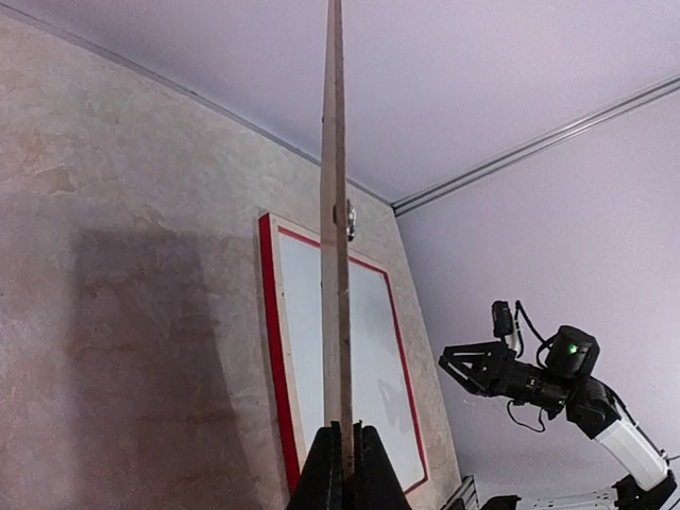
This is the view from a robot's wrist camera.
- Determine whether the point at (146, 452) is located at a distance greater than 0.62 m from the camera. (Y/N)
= N.
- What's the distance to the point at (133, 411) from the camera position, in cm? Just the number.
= 26.6
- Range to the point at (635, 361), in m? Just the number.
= 0.631
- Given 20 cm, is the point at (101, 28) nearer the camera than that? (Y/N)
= N.
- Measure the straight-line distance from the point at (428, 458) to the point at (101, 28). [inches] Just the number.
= 34.8
